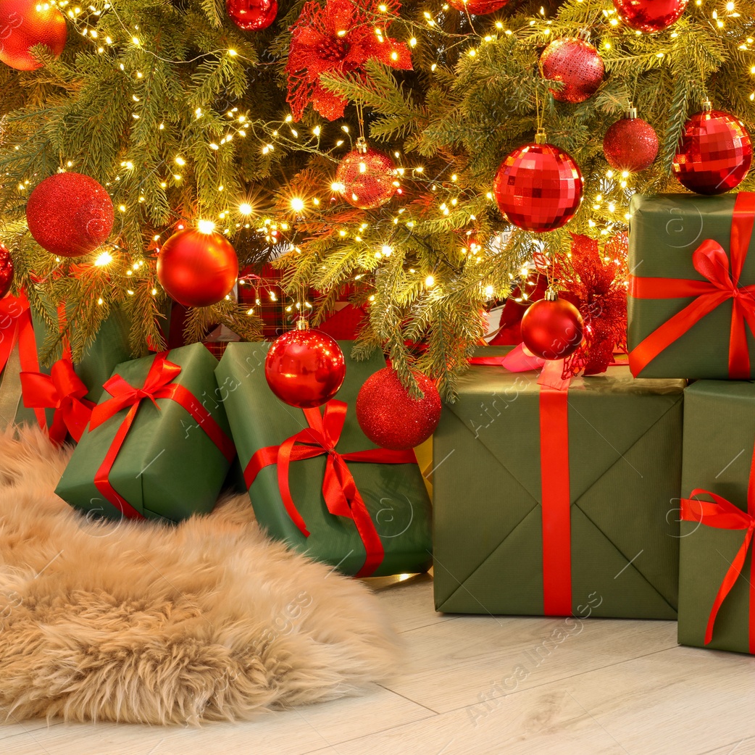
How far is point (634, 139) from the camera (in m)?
2.44
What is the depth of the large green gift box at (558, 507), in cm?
249.8
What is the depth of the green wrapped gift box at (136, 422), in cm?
263.7
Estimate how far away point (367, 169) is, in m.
2.49
